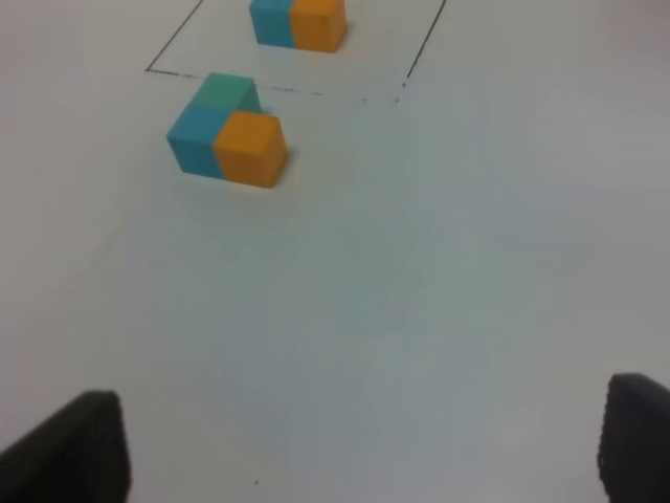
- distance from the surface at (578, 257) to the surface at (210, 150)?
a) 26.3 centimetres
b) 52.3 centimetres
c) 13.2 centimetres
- a
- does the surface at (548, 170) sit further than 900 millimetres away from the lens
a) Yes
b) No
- b
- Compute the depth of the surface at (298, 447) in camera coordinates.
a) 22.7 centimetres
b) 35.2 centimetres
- b
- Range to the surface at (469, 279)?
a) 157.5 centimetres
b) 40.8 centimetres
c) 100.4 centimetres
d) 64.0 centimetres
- b
